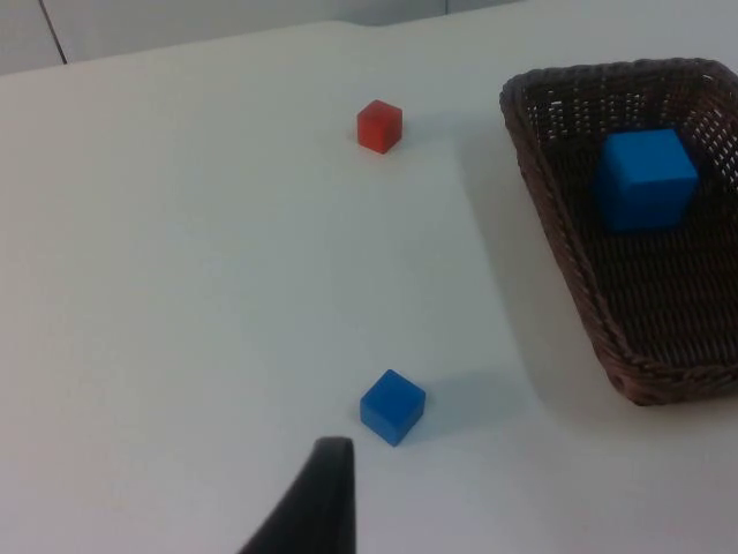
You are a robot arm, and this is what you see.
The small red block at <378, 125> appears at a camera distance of 58.1 centimeters.
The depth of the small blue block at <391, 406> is 41.7 centimeters.
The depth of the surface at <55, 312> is 49.6 centimeters.
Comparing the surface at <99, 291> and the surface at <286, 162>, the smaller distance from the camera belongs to the surface at <99, 291>.
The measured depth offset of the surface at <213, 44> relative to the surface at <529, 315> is 22.2 centimeters.
